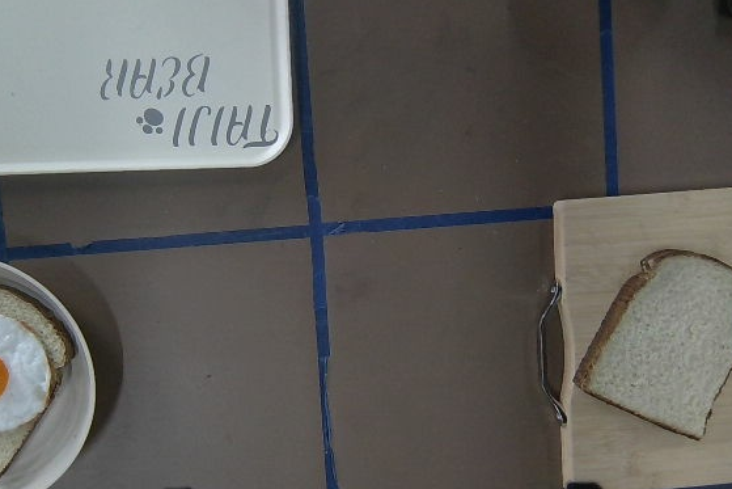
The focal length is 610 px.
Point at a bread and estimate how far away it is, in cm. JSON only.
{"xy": [665, 348], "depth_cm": 46.6}
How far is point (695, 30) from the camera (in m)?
0.47
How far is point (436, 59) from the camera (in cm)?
46.6
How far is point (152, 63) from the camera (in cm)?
45.9
